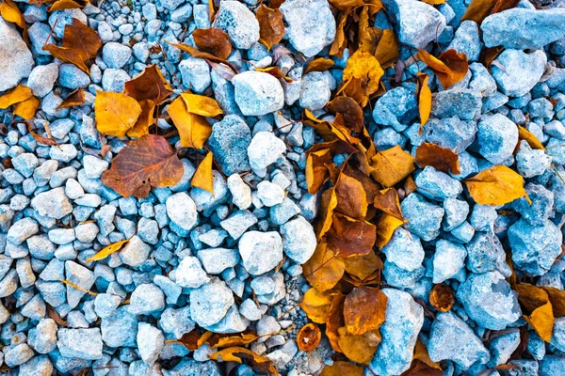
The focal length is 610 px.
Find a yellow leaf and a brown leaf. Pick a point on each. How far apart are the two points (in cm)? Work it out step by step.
Yellow leaf: pixel (495, 186), depth ≈ 58.1 cm
Brown leaf: pixel (144, 167), depth ≈ 55.1 cm
Offset in the image plane ≈ 32.6 cm
Depth offset = 58.1 - 55.1 = 3.0 cm
Total distance = √(offset in the image plane² + depth offset²) = √(32.6² + 3.0²) = 32.7 cm
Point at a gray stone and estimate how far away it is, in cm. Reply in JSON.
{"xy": [490, 300], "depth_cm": 58.5}
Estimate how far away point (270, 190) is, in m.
0.552
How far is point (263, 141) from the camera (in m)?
0.549
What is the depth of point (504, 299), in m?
0.587
